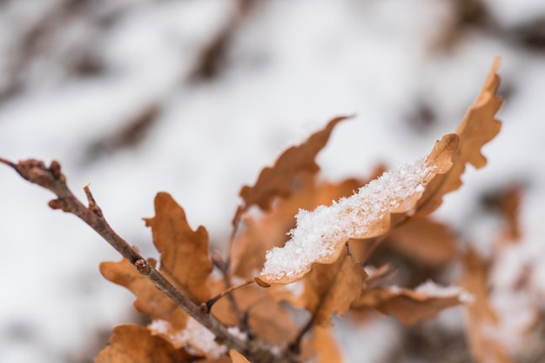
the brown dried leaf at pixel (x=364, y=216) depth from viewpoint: 21.2 cm.
